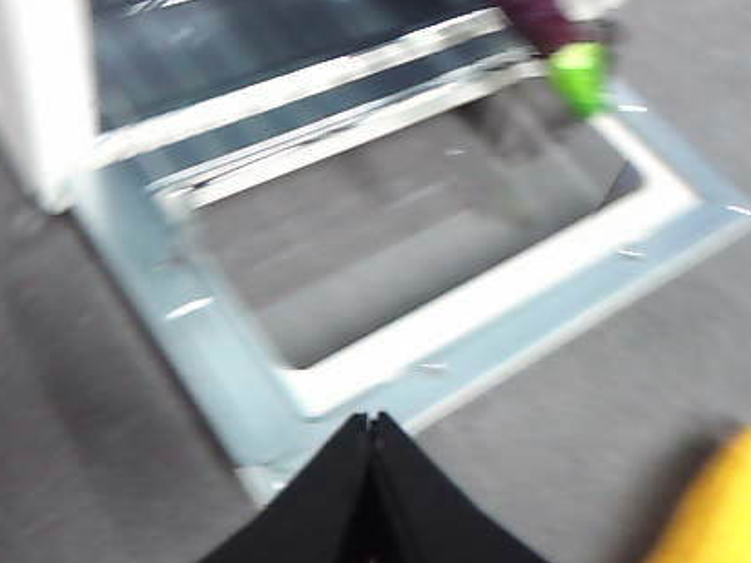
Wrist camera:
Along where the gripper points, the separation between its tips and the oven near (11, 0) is 166 millimeters.
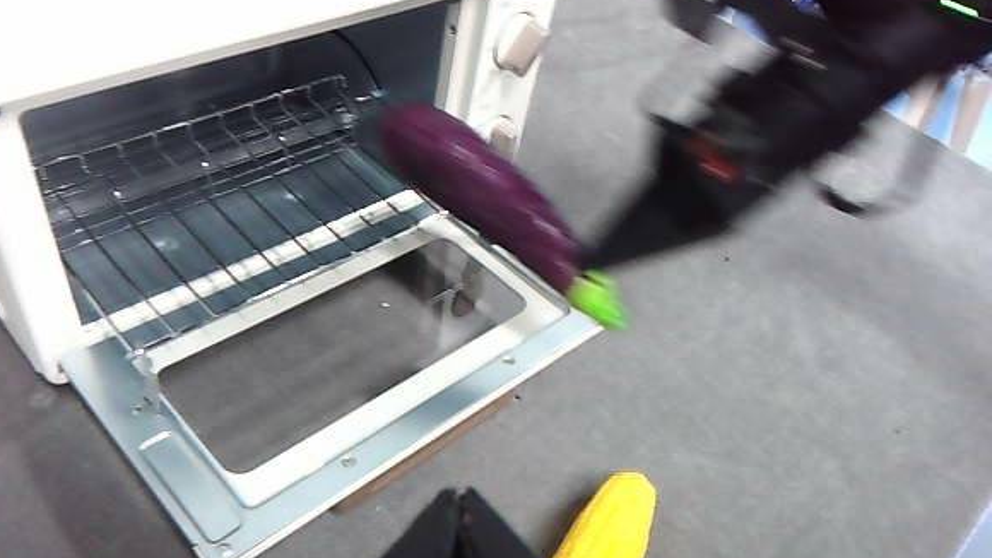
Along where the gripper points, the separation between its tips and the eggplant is 265 millimeters.
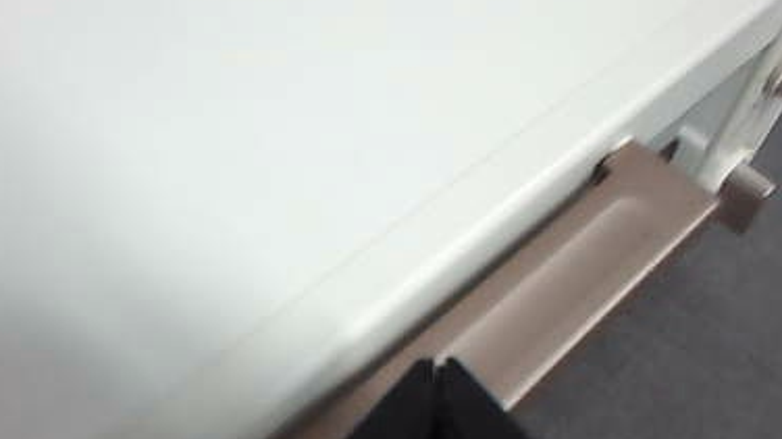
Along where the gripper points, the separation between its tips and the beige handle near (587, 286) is 75 millimeters.
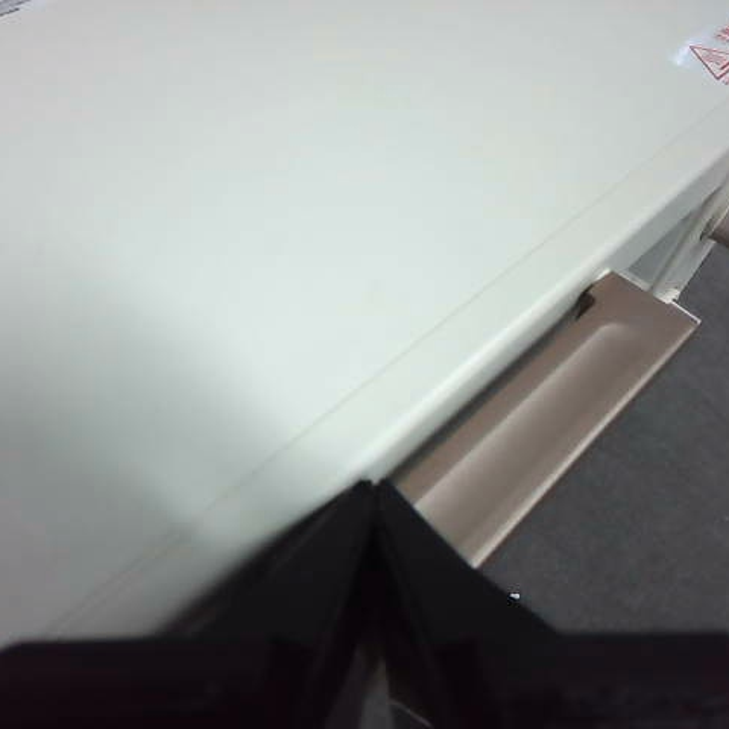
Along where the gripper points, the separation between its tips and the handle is 36 millimeters.
